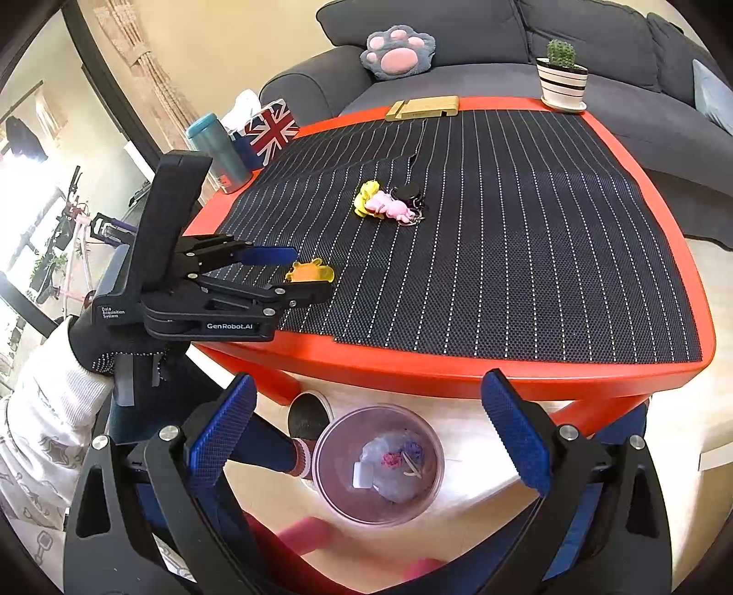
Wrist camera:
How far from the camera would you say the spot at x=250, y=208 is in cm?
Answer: 38.6
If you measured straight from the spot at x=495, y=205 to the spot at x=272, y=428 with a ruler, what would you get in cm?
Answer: 47.6
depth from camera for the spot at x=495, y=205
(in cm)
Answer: 23.7
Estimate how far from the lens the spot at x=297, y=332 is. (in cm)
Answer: 22.3
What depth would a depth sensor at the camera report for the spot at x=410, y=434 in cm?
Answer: 53.3
